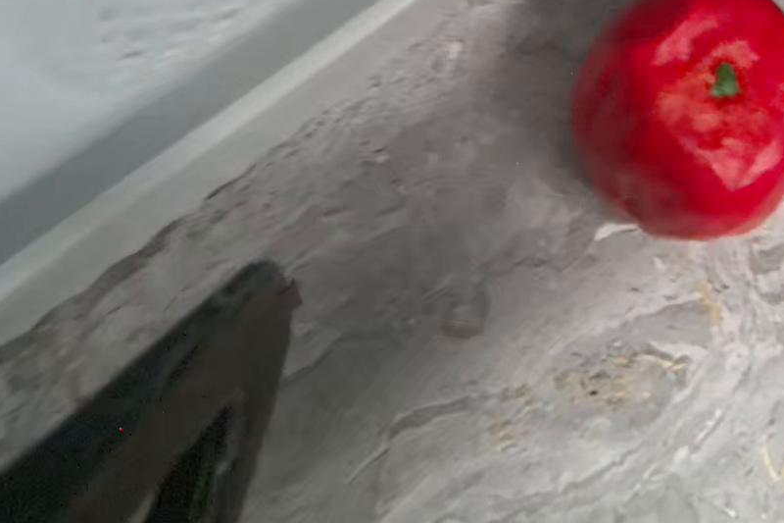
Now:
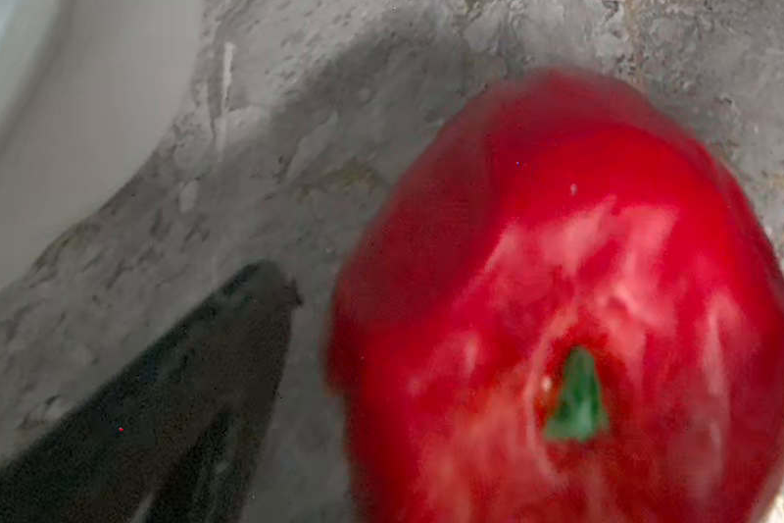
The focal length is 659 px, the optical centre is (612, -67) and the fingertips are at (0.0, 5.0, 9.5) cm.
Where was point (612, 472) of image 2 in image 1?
[740, 112]
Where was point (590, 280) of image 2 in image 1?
[729, 36]
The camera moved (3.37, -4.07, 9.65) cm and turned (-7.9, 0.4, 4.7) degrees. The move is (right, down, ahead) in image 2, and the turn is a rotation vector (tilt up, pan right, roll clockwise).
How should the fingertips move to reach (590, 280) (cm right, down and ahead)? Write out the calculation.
Match in image 1: (729, 36)
Lens distortion: small
Corrected for the turn = (729, 36) rotated by (7.9, -0.4, -4.7) degrees = (727, -65)
Shift in y = -65 - 280 = -345 px
Pixels from centre = -65 - (-67) = 2 px
Depth = (focal length · move down - pixels from centre · move ahead) / shift = (659 · (-4.07) - 2 · 9.65) / (-345) = (-2682.13 - 19.3) / (-345) = -2701.43 / (-345) = 7.8 cm
Right of the camera ≈ -0.3 cm
Down from the camera ≈ 3.9 cm
Offset = (right, down, depth) - fingertips = (-0.3, 3.9, 7.8) - (0.0, 5.0, 9.5) = (-0.3, -1.1, -1.7) cm
Between the fingers? no
